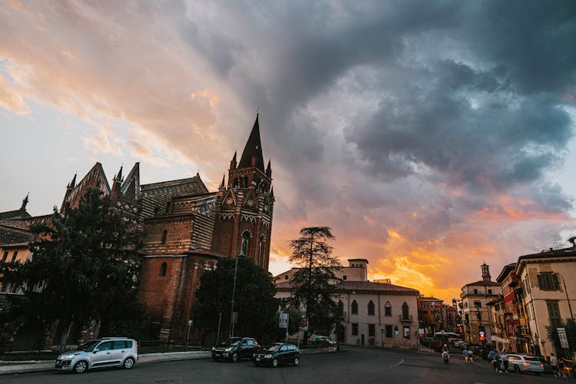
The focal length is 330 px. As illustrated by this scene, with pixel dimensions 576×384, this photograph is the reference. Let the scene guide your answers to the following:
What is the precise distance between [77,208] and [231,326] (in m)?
16.7

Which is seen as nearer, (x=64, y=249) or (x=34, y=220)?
(x=64, y=249)

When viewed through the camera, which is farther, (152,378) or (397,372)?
(397,372)

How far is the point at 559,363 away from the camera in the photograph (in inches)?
1065

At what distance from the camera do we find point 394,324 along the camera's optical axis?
55.1 meters

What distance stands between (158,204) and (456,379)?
40.1 meters

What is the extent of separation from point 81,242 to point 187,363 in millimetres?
9863

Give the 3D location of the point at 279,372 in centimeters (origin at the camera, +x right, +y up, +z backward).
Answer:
(-44, -986, -1795)

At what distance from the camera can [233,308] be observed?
94.7 ft

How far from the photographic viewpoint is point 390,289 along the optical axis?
188 feet

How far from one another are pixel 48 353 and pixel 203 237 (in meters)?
19.6

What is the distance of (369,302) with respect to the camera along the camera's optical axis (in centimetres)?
5747

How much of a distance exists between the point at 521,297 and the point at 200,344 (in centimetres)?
3776

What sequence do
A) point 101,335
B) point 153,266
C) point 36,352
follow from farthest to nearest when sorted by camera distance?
point 153,266
point 101,335
point 36,352

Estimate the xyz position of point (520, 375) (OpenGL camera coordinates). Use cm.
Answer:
(1657, -1312, -2339)

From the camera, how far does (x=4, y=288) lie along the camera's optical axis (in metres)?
29.9

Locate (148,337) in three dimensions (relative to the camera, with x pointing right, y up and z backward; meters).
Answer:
(-14.12, -14.75, -33.22)

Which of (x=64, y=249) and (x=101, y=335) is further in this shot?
(x=101, y=335)

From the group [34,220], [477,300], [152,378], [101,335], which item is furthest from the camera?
[477,300]

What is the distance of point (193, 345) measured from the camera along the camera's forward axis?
1275 inches

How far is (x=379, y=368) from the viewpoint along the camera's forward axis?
2211cm

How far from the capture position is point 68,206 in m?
21.7

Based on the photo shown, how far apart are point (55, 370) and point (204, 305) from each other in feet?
48.4
